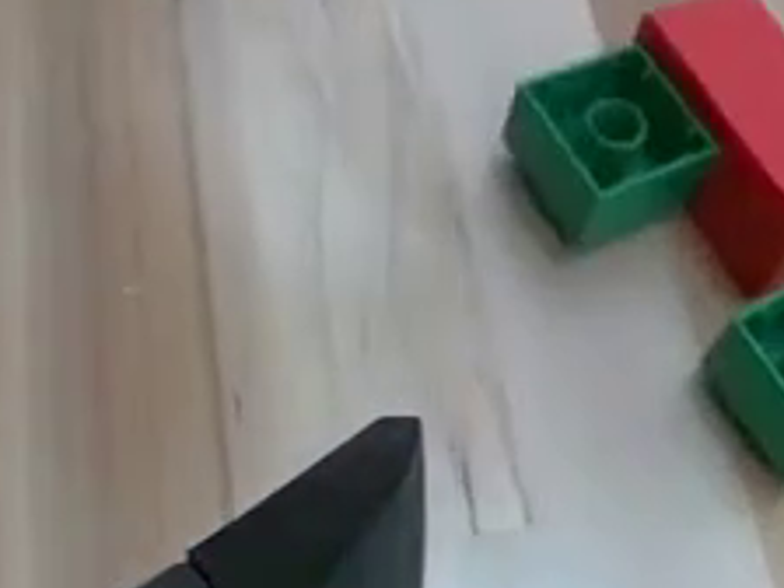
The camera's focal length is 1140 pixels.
Is the small green block located at (610, 145) too wide for the fingers, given they open to 5.7cm?
Nope

Does the small green block located at (610, 145) have to shift right or left so it's in the horizontal middle of the photo?
Left

